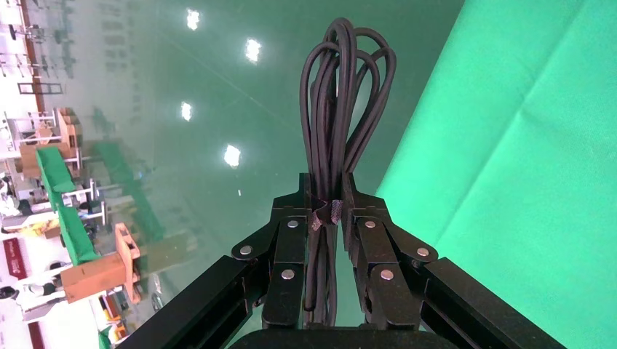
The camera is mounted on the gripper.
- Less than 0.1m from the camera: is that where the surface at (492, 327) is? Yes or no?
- Yes
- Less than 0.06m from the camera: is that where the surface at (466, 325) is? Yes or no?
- No
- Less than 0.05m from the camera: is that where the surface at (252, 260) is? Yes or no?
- No
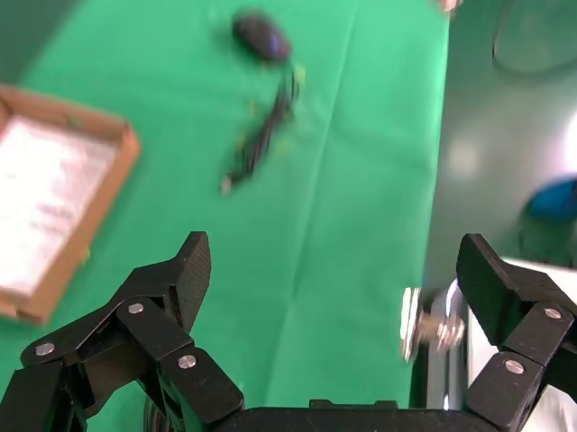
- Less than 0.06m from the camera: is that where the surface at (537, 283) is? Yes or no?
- No
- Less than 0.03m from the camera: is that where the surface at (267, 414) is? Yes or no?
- No
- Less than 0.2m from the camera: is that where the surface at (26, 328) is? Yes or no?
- No
